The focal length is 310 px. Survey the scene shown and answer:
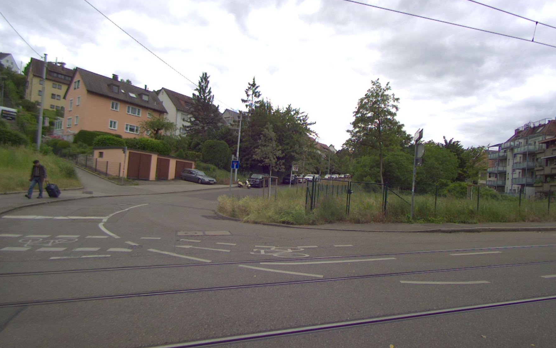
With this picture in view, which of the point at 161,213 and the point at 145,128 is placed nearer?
the point at 161,213

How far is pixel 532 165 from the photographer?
57070mm

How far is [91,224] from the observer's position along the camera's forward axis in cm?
902

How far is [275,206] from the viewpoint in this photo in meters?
12.7

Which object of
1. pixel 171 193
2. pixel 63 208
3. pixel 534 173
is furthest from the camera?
pixel 534 173

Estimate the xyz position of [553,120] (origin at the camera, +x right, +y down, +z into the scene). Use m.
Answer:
(53.58, -10.02, 60.74)

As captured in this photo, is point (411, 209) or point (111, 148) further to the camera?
point (111, 148)

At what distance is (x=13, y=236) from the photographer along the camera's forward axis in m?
7.14

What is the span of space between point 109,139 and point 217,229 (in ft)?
111

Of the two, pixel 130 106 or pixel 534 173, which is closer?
pixel 130 106

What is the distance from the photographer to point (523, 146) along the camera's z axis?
197 feet

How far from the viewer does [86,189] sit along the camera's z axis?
63.7ft

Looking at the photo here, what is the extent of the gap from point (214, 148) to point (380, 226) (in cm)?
3288

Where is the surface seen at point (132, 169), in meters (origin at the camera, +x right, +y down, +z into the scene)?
(-14.37, -0.41, 30.37)

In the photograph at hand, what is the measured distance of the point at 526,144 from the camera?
196 feet

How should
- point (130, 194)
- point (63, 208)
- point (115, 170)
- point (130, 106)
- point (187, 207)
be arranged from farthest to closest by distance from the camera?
point (130, 106) → point (115, 170) → point (130, 194) → point (187, 207) → point (63, 208)

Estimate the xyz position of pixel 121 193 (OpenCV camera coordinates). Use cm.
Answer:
(-953, 117, 1872)

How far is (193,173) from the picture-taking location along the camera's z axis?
34444 mm

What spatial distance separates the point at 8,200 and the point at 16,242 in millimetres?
7128

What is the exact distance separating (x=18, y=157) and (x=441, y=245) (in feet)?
85.5

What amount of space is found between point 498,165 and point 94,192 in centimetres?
7887

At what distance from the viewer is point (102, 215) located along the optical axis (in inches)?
423

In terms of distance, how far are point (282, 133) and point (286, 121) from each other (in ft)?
11.5
